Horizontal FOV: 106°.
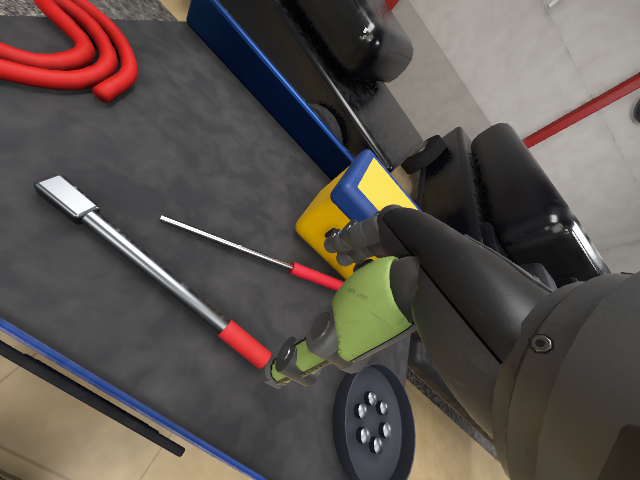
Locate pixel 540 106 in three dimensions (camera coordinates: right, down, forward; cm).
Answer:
(422.7, -255.9, 466.8)

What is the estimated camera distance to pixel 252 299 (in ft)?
1.34

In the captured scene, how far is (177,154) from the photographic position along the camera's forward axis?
432 mm

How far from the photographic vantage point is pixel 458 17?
4.35 metres

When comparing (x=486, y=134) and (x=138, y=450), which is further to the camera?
(x=486, y=134)

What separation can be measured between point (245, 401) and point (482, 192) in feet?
9.59

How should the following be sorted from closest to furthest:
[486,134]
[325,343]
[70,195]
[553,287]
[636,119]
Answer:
[325,343], [70,195], [553,287], [486,134], [636,119]

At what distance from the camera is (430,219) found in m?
0.10

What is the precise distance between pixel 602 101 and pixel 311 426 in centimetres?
677.9

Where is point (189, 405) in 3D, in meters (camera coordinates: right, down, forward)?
(-0.162, 0.205, 0.301)

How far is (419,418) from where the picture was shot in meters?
2.02

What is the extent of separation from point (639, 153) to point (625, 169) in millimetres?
321

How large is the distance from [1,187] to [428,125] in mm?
6464

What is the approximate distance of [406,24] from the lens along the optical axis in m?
4.63

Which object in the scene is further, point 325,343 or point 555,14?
point 555,14

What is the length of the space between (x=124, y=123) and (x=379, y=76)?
7.913 ft

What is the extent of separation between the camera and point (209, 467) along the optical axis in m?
1.08

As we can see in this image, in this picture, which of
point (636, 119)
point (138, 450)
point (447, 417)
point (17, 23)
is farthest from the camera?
point (636, 119)

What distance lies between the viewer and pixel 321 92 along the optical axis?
1.92 meters

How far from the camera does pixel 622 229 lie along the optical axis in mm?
5405

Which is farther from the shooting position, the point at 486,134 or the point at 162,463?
the point at 486,134

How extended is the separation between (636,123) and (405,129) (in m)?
5.12

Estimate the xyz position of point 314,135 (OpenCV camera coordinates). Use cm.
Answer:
(-1.4, -27.5, 64.1)
